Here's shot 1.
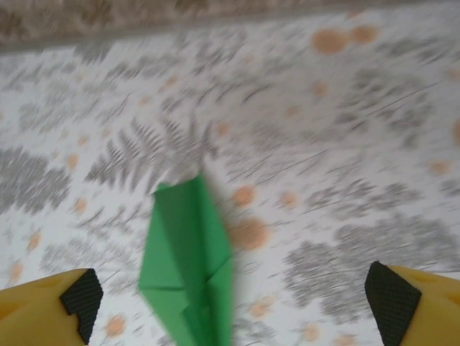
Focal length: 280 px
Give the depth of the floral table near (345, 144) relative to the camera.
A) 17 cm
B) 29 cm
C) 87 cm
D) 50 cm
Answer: B)
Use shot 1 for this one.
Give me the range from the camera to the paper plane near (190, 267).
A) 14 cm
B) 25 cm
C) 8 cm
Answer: B)
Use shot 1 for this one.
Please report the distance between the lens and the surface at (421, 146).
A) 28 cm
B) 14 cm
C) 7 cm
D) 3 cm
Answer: A)
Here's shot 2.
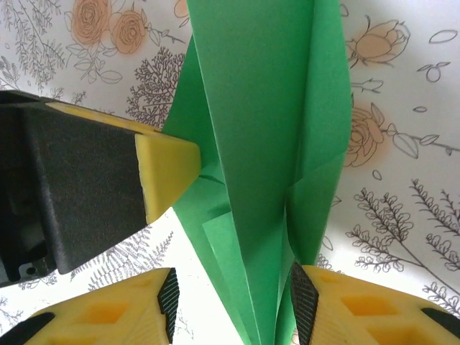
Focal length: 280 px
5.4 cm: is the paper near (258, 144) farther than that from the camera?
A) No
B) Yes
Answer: B)
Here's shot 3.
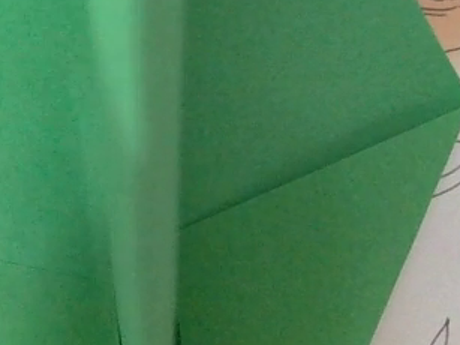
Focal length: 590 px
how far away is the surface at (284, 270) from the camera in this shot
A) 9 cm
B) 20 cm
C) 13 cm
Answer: A)
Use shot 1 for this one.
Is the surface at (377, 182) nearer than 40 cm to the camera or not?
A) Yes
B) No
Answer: A)
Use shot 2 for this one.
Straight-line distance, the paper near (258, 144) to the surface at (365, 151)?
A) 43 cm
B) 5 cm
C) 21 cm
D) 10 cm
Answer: B)
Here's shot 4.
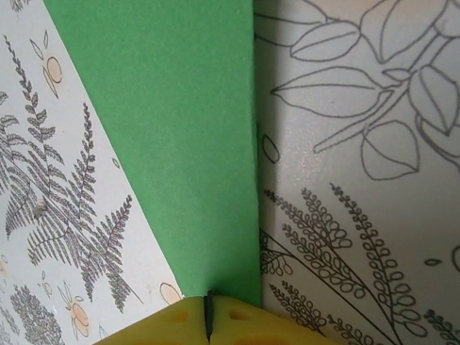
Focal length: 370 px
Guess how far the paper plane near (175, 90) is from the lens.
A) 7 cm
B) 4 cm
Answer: A)
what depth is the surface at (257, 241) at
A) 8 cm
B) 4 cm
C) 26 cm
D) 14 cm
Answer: A)
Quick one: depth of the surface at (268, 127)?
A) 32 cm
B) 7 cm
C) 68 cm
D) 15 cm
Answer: B)
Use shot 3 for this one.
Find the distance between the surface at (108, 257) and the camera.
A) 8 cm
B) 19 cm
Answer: A)
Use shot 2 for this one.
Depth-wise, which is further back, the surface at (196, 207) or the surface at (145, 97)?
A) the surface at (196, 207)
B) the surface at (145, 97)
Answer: B)
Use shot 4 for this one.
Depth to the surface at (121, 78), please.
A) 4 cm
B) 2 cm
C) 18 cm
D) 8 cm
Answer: D)
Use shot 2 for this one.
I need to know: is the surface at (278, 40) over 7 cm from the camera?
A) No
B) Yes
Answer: B)
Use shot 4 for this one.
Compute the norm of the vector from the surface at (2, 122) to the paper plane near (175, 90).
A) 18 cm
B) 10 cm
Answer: B)
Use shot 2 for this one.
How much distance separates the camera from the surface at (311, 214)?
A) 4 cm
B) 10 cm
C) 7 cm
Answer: B)
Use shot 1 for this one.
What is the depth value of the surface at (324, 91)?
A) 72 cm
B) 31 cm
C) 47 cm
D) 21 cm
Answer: B)
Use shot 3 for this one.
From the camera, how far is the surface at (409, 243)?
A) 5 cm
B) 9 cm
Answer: B)
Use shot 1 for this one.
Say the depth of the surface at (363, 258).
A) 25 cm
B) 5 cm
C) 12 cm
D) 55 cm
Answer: A)
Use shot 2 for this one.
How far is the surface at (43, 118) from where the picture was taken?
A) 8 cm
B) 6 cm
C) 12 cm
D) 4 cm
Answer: A)
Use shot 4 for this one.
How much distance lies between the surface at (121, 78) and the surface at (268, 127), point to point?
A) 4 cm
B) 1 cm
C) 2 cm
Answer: A)
